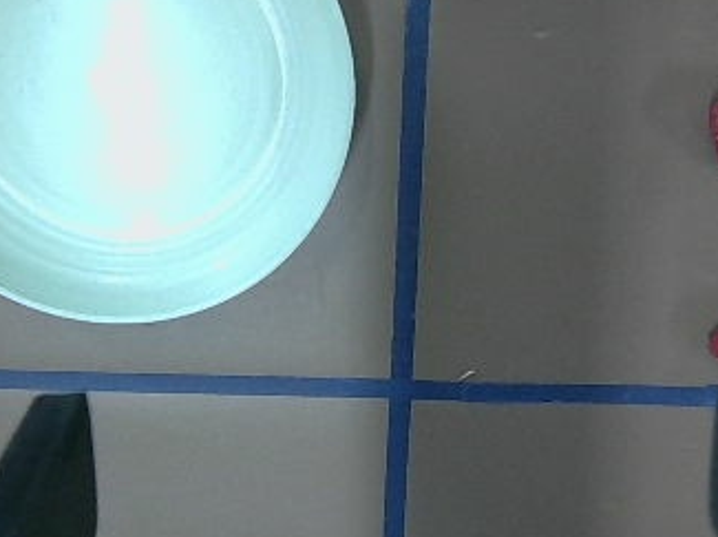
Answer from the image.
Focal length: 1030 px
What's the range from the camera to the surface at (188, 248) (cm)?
44.0 cm
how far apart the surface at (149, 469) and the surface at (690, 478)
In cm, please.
25.3 cm
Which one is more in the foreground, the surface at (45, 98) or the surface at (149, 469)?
the surface at (45, 98)
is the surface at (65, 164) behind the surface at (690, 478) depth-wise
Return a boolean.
false
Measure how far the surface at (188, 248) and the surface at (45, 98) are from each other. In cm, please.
8.7 cm
